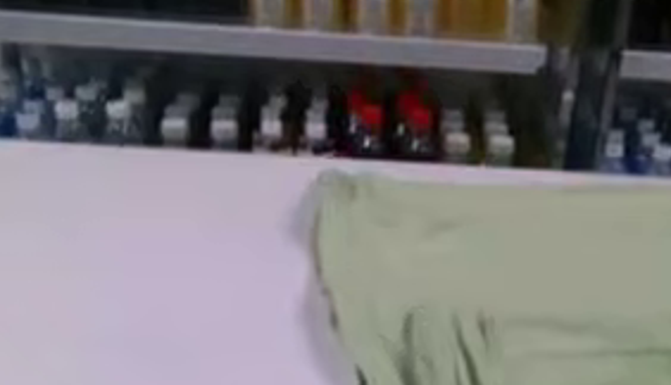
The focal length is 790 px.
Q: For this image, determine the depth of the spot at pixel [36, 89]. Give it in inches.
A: 55.6 inches
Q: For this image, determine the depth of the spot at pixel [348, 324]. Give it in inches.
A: 12.9 inches
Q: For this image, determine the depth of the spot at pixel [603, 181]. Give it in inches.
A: 19.4 inches
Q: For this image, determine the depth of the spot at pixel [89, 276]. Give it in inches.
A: 14.2 inches
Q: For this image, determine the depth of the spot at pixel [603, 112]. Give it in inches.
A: 44.5 inches
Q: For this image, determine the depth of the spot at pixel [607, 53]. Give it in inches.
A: 43.6 inches
